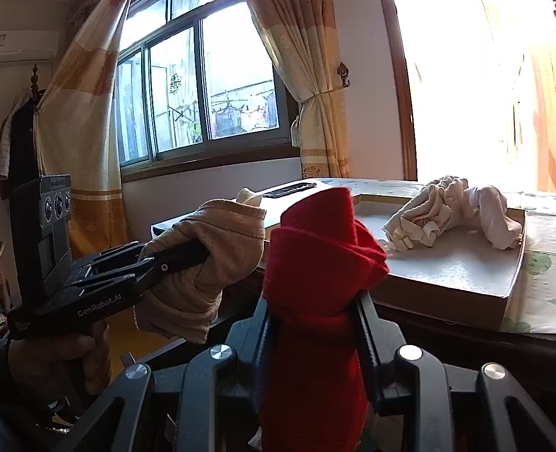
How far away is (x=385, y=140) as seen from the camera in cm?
110.9

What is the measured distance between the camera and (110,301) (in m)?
0.14

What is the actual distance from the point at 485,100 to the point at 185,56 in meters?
2.47

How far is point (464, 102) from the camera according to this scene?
2006 millimetres

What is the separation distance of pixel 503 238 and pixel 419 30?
8.853 feet

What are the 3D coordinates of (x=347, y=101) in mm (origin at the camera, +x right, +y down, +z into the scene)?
(284, -534, 1116)

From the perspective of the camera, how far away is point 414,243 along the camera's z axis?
0.29 meters

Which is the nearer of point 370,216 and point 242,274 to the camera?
point 242,274

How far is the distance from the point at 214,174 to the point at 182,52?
33.01 inches

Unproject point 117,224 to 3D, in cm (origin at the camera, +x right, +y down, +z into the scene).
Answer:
(-107.5, -0.5, 169.9)

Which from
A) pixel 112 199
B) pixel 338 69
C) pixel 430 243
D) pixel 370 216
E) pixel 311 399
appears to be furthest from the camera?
pixel 112 199

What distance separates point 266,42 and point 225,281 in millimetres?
1222

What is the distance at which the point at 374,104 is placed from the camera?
107.9 cm

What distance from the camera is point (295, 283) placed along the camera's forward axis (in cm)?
9.1

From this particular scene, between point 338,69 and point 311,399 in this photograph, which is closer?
point 311,399

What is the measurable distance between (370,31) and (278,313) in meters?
1.29

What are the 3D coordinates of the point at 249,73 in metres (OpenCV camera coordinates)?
(-0.168, -0.791, 1.346)

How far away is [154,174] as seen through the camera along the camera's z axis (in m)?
1.67

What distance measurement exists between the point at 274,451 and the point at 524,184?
2939 millimetres

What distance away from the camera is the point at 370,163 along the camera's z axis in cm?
116.2

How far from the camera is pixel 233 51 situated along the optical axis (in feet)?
4.40

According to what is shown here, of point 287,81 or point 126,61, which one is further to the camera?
point 126,61

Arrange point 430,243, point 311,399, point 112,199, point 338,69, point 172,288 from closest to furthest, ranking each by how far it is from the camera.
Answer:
point 311,399 → point 172,288 → point 430,243 → point 338,69 → point 112,199
